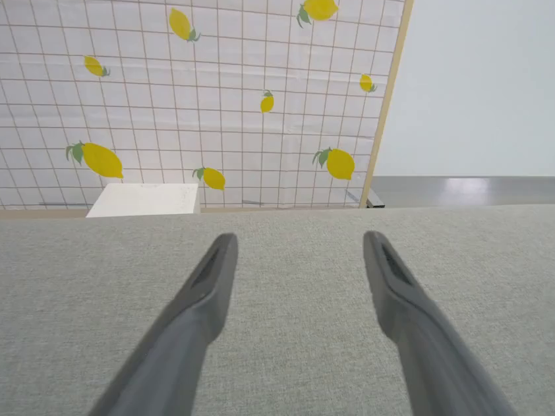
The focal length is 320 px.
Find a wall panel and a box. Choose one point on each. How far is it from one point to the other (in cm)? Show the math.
Wall panel: at (132, 92), depth ≈ 68.0 cm
Box: at (146, 200), depth ≈ 73.9 cm
Gap across the image ≈ 22.8 cm
Depth gap = 73.9 - 68.0 = 5.9 cm
Total distance = √(gap across the image² + depth gap²) = √(22.8² + 5.9²) = 23.6 cm
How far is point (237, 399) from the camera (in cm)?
17.1
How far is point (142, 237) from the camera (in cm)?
29.1
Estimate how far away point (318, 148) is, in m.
0.820
